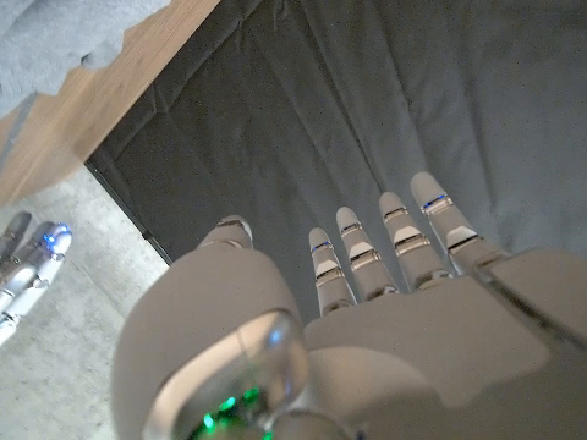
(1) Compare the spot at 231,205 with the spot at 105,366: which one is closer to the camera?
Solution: the spot at 231,205
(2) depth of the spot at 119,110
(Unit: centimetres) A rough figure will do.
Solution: 70 centimeters
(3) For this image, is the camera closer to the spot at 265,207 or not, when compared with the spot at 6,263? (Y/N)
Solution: N
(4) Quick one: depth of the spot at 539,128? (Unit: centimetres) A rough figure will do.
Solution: 42 centimeters
